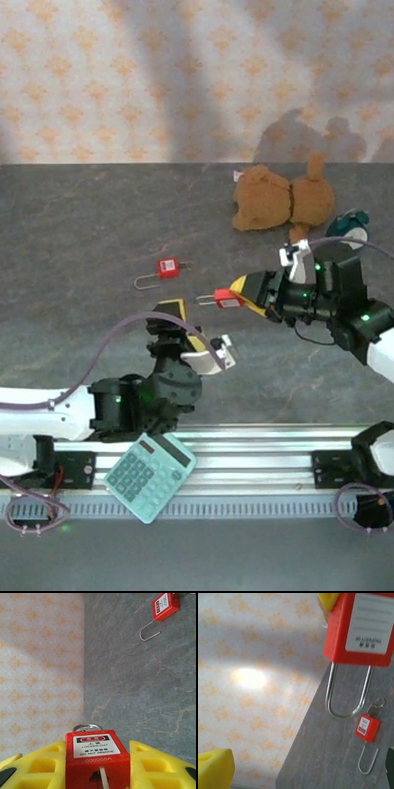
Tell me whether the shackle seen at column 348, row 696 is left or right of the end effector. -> Right
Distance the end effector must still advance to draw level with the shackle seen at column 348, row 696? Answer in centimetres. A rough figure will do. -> 38 centimeters
